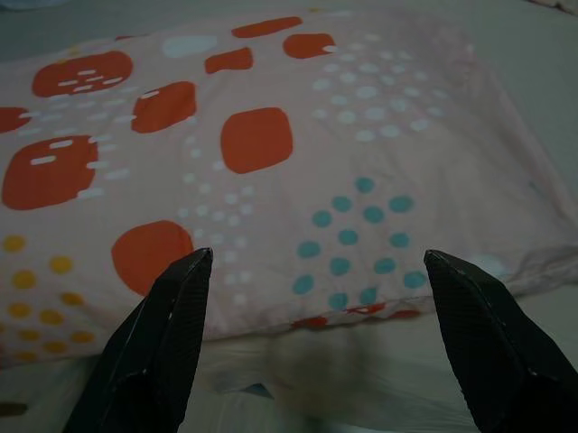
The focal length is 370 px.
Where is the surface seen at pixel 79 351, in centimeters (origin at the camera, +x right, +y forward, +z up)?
(-16.4, 28.5, -10.9)

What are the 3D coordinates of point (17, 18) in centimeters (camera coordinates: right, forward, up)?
(-68.8, 93.7, 48.9)

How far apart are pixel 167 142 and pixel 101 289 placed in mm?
124

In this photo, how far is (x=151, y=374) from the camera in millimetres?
66

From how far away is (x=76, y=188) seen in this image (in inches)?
11.06

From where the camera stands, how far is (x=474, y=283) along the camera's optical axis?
8.7cm

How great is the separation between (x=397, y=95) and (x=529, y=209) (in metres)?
0.138

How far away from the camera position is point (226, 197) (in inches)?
11.06

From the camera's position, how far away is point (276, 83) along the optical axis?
328 millimetres

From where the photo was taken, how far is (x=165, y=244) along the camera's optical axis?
0.886 ft

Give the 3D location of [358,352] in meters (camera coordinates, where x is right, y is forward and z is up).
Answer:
(0.062, 0.329, -0.126)

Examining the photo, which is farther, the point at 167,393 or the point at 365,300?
the point at 365,300

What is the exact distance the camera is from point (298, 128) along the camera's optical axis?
0.301 meters

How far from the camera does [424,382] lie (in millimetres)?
329

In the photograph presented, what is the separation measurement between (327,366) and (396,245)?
146mm

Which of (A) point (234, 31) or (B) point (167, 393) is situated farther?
(A) point (234, 31)

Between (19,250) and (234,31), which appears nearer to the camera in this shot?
(19,250)

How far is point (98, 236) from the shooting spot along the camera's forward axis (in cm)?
26.9

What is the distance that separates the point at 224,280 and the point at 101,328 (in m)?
0.099

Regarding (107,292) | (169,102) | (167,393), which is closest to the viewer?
(167,393)

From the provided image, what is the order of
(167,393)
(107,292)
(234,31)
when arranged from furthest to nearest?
(234,31), (107,292), (167,393)

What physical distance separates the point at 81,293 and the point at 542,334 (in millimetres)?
277

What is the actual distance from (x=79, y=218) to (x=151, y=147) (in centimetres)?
7.7
